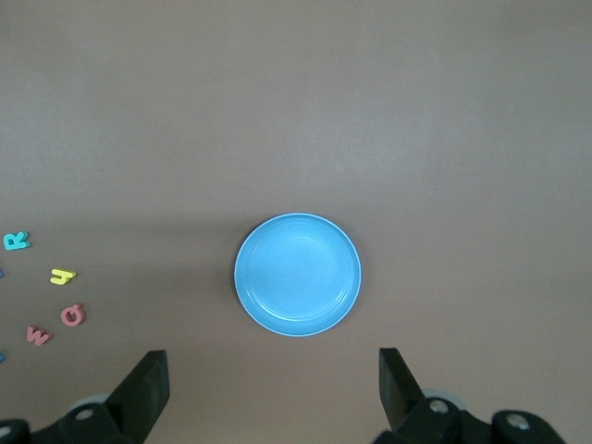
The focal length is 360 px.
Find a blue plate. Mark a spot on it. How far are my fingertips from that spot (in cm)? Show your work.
Where the fingertips would meet: pixel (274, 353), depth ≈ 16.4 cm
Blue plate: pixel (297, 268), depth ≈ 57.5 cm
Ahead = object depth - fingertip depth = 57.5 - 16.4 = 41.1 cm
Right of the fingertips ≈ 1.0 cm
Down from the fingertips ≈ 1.3 cm
Total distance = √(ahead² + right² + down²) = √(41.1² + 1.0² + 1.3²) = 41.1 cm
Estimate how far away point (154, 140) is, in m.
0.55
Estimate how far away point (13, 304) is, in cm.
58.2
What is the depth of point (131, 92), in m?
0.55
